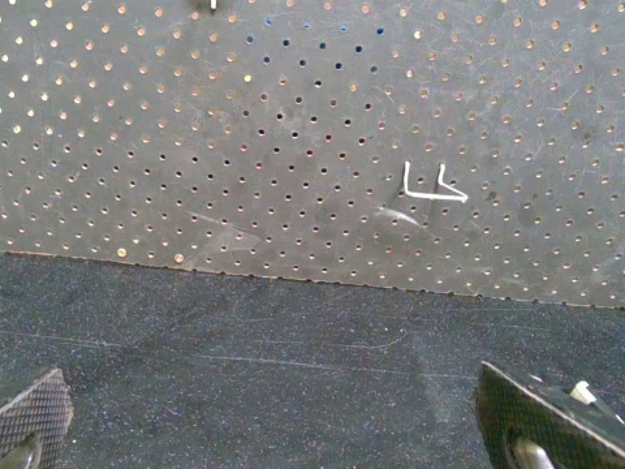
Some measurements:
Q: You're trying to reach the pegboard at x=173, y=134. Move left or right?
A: left
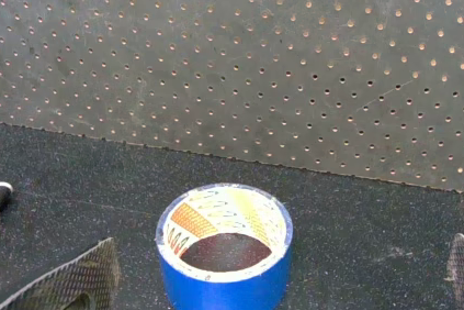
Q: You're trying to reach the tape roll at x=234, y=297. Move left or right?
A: left
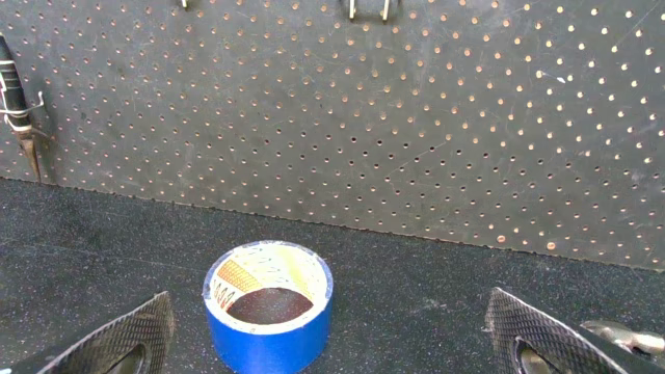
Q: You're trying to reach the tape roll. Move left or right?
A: left
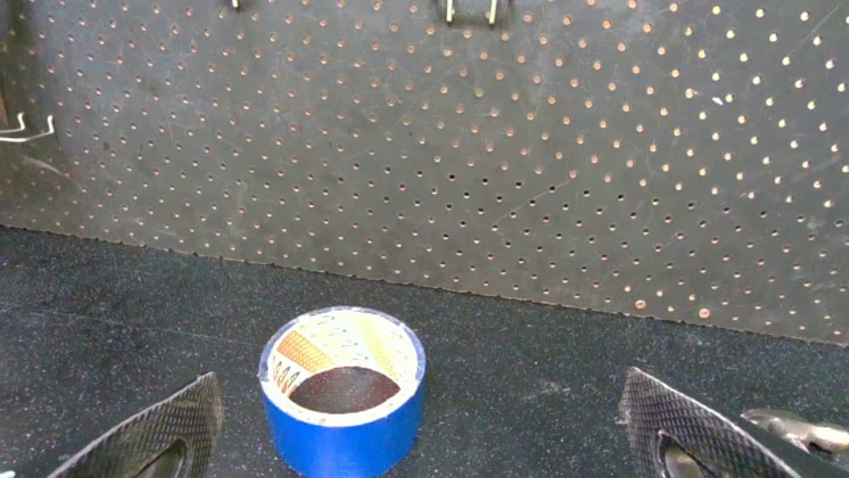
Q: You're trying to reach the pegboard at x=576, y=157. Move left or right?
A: right
